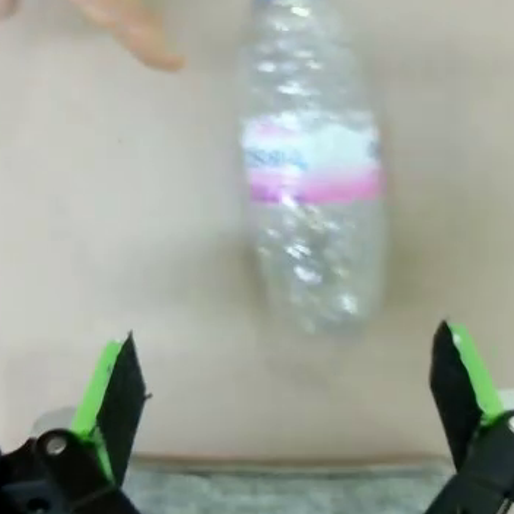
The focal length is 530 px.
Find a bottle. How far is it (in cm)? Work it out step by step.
Location: (314, 180)
Edge pixels: (241, 140), (376, 126)
Apparent span = √((376 − 241)² + (140 − 126)²) = 136 px
True span ≈ 5.7 cm
Depth = focal length × true span ÷ apparent span = 530 × 5.7 ÷ 136 = 22.2 cm
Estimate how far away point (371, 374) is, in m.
0.264
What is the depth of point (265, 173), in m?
0.220
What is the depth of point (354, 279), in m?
0.225
